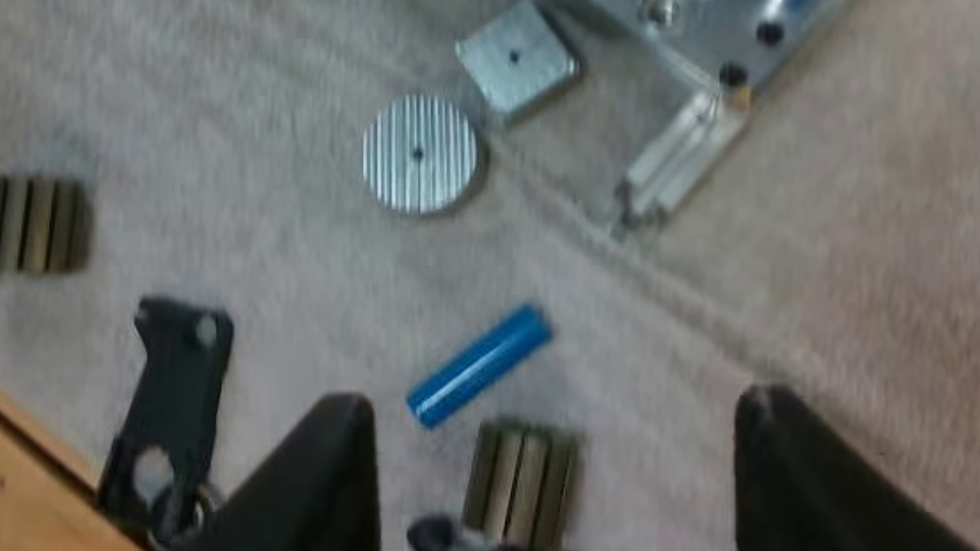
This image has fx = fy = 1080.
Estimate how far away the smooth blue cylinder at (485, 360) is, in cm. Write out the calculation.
True size: about 6.4 cm
Endpoints: (416, 414), (542, 317)
Apparent size = sqrt((542 - 416)^2 + (414 - 317)^2) = 159 px
Depth = focal length * true size / apparent size = 1080 * 6.4 / 159 = 43.5 cm
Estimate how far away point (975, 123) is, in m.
0.45
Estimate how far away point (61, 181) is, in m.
0.46
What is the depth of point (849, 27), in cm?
46.0
